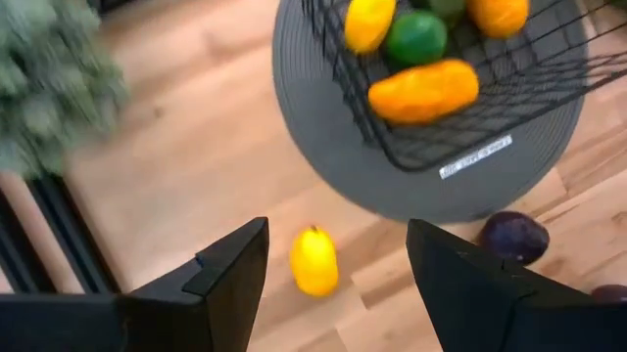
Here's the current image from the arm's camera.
Prompt: If a person described the yellow lemon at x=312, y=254 as being to the left of the green fruit at x=416, y=38 here, did they get it right?
Response: yes

Prompt: If this photo were cropped to just its right half, would most of the green fruit at x=416, y=38 survive the crop?
Response: yes

Prompt: Which side of centre would the black basket at x=536, y=67 appear on in a copy of this photo wrongly mirrored left-to-right once, right or left?
Response: left

